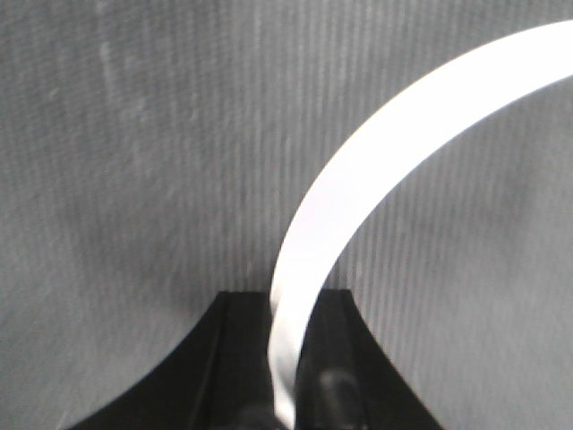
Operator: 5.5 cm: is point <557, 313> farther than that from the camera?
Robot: yes
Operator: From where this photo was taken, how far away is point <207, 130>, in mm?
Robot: 111 mm
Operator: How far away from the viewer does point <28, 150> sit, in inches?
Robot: 4.5 in
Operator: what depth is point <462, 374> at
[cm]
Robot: 13.8 cm
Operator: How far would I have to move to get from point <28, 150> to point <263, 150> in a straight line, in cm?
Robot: 6.0 cm
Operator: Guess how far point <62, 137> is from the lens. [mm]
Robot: 112 mm
